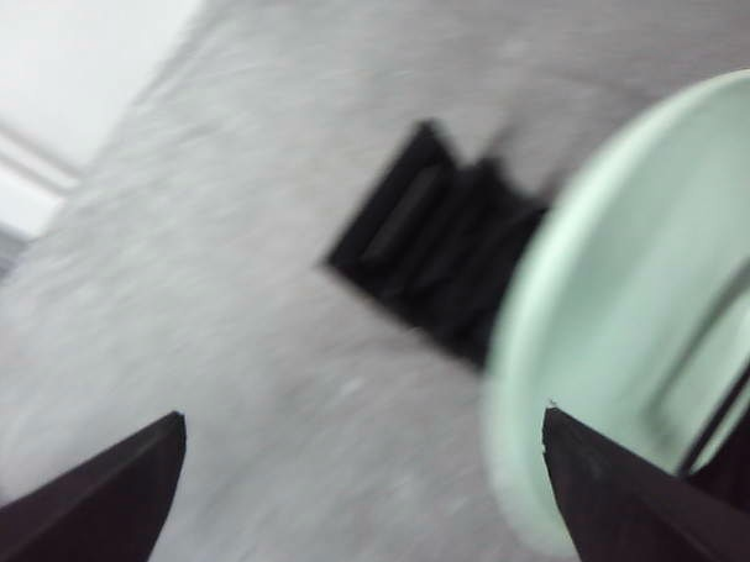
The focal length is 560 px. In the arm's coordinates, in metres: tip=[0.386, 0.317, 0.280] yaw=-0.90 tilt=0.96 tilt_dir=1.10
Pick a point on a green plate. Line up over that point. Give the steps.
Green plate: pixel (627, 321)
Spot straight below the gripper: (499, 485)
Error right in the picture ≈ 0.049 m
Error up in the picture ≈ 0.065 m
Picture right, in the arm's axes = (cos(yaw), sin(yaw)) = (cos(-0.90), sin(-0.90)) = (0.622, -0.783)
Picture up, in the arm's axes = (-sin(yaw), cos(yaw)) = (0.783, 0.622)
Move = error right * picture right + error up * picture up = 0.049 * (0.622, -0.783) + 0.065 * (0.783, 0.622) = (0.081, 0.002) m
Goal = tip + move = (0.386, 0.317) + (0.081, 0.002) = (0.467, 0.319) m
Distance to move = sqrt(0.081^2 + 0.002^2) = 0.081 m
Lined up to begin with (within 0.02 m)? 0.081 >= 0.02, so no
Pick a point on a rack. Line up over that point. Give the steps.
Rack: pixel (429, 247)
Spot straight below the gripper: (499, 485)
Error right in the picture ≈ -0.058 m
Error up in the picture ≈ 0.162 m
Picture right, in the arm's axes = (cos(yaw), sin(yaw)) = (cos(-0.90), sin(-0.90)) = (0.622, -0.783)
Picture up, in the arm's axes = (-sin(yaw), cos(yaw)) = (0.783, 0.622)
Move = error right * picture right + error up * picture up = -0.058 * (0.622, -0.783) + 0.162 * (0.783, 0.622) = (0.091, 0.146) m
Goal = tip + move = (0.386, 0.317) + (0.091, 0.146) = (0.477, 0.463) m
Distance to move = sqrt(0.091^2 + 0.146^2) = 0.172 m
Lined up to begin with (within 0.02 m)? 0.172 >= 0.02, so no
